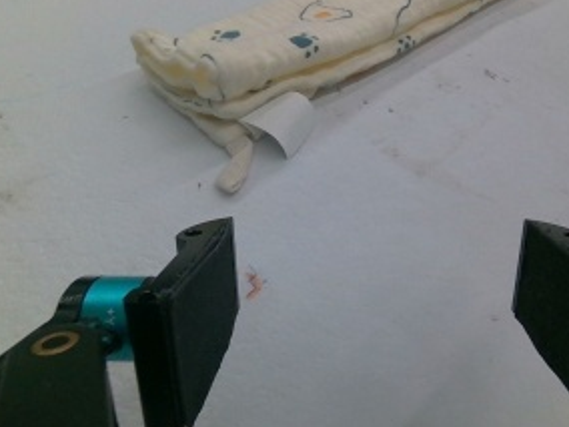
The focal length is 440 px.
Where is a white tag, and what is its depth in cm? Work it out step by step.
Pixel: (283, 119)
Edge pixels: (267, 104), (304, 141)
Apparent size = √((304 - 267)² + (141 - 104)²) = 52 px
Physical size ≈ 2.3 cm
Distance = focal length · physical size / apparent size = 440 · 2.3 / 52 = 19.5 cm
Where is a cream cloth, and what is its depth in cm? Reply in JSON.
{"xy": [317, 35], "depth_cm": 21.0}
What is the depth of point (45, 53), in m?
0.233
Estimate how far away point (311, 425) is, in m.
0.130
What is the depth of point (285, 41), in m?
0.201
